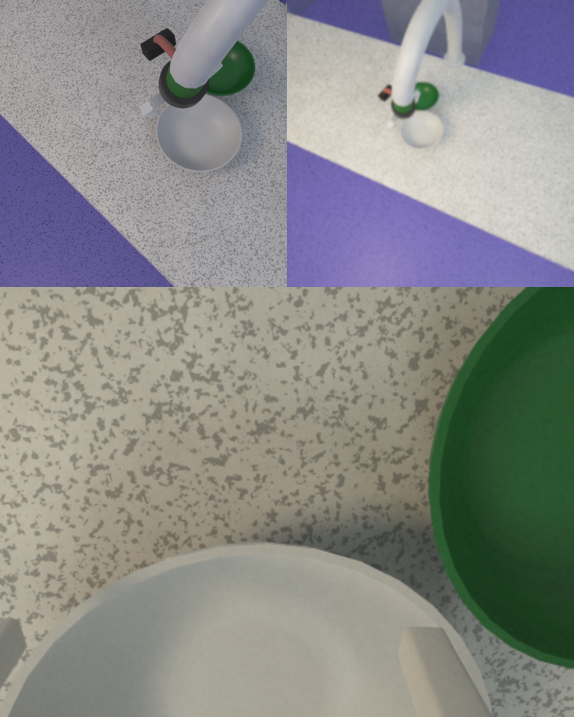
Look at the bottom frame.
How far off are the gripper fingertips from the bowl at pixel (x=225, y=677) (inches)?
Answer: 3.3
